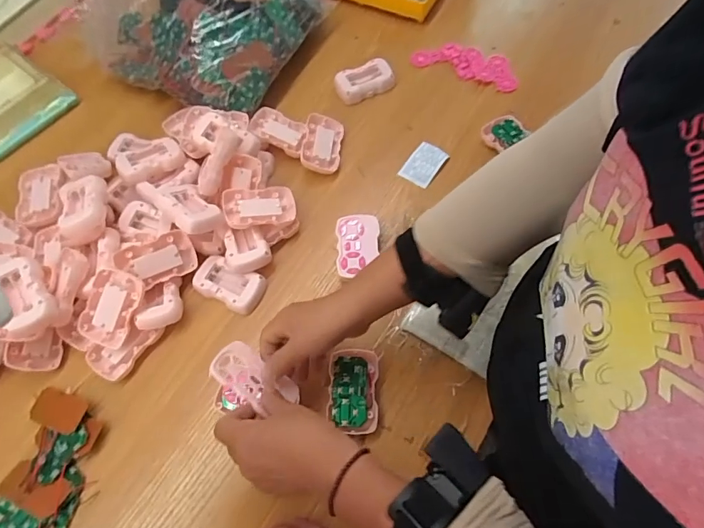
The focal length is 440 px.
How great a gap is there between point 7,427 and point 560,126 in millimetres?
682

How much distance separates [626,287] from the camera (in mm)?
207

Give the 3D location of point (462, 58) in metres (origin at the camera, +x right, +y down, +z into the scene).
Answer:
(0.185, -0.343, 0.739)

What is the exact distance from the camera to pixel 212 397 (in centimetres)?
52.3

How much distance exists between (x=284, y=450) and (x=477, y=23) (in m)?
0.786

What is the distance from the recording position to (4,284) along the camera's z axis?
1.696 feet

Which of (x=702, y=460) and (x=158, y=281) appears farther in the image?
(x=158, y=281)

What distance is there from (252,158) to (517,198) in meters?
0.366

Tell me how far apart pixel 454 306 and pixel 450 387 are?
145mm

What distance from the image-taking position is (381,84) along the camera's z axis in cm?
71.9

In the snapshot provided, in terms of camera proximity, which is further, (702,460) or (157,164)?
(157,164)

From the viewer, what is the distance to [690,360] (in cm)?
17.8

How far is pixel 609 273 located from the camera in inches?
8.52

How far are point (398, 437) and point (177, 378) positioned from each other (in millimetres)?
275

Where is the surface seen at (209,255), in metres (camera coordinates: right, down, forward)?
(-0.193, -0.012, 0.599)

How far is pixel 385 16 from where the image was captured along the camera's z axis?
0.803 m

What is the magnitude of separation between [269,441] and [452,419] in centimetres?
22.2

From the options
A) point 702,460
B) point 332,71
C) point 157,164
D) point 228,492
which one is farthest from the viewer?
point 332,71

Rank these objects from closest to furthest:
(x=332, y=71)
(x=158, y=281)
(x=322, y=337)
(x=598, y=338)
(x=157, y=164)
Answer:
(x=598, y=338), (x=322, y=337), (x=158, y=281), (x=157, y=164), (x=332, y=71)

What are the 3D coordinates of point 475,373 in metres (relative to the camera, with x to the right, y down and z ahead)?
(0.143, 0.127, 0.514)

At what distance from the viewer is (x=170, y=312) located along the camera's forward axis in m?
0.543

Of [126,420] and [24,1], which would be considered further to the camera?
[24,1]

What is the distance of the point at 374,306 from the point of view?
0.411m
